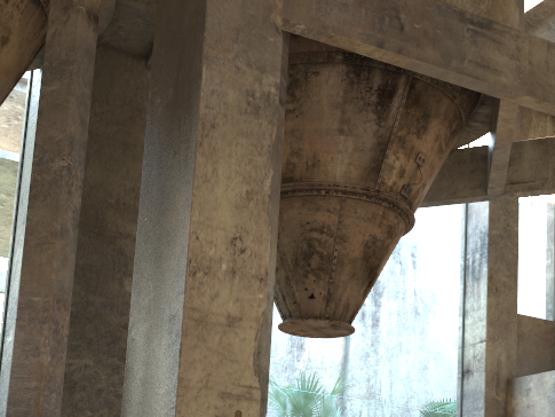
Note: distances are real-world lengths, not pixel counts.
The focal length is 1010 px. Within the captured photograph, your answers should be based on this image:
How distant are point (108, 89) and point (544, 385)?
285 inches

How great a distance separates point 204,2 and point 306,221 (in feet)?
10.9

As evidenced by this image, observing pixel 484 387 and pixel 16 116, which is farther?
pixel 16 116

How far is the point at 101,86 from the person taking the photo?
1092 centimetres

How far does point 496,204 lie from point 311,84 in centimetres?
604

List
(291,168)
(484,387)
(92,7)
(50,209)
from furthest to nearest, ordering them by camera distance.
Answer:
(484,387) → (291,168) → (92,7) → (50,209)

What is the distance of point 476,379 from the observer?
14.6m

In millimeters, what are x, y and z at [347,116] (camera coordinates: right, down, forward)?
(677, -881, 10260)

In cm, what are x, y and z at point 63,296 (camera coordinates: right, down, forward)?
(-171, 69, 797)

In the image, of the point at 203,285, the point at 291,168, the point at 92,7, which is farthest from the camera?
the point at 291,168

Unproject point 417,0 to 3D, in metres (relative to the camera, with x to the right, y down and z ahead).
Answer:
(1.26, -1.85, 9.73)

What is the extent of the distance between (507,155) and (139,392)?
227 inches

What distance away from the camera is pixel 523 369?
15.0 m

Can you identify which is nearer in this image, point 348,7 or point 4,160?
point 348,7

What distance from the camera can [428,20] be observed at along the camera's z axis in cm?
974

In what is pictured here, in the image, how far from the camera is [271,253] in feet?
29.6

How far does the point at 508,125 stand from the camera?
1069 cm

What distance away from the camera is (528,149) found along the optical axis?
1251 centimetres

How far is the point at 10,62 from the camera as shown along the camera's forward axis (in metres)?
9.34

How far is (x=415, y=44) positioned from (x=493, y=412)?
6.72 m

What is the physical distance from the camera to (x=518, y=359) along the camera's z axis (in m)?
15.0

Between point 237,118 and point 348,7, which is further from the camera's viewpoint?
point 348,7

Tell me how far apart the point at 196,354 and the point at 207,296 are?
42cm
